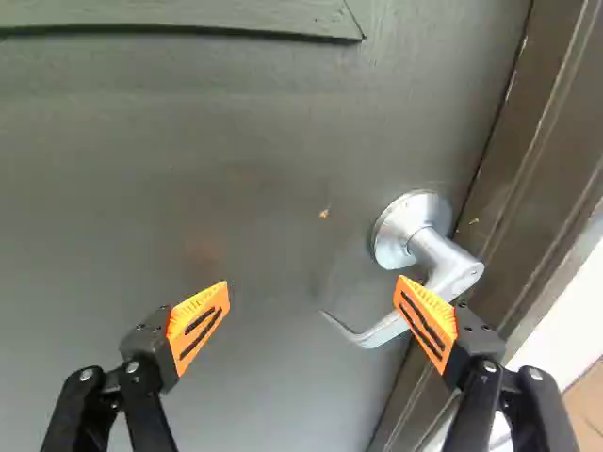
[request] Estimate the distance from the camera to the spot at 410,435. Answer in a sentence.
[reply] Looking through the camera, the spot at 410,435 is about 39.8 cm away.
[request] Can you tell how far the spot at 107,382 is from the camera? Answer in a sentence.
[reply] The spot at 107,382 appears at a camera distance of 10.2 cm.
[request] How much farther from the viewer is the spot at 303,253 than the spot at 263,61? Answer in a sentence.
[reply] The offset in depth of the spot at 303,253 relative to the spot at 263,61 is 7.5 cm.
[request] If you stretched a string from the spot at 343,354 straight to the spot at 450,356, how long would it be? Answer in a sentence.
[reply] The spot at 450,356 lies at a distance from the spot at 343,354 of about 21.2 cm.
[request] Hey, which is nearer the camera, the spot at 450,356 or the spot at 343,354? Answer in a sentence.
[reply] Between the spot at 450,356 and the spot at 343,354, the one that comes first in depth is the spot at 450,356.
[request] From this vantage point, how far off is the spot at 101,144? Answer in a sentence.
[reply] Looking through the camera, the spot at 101,144 is about 12.1 cm away.
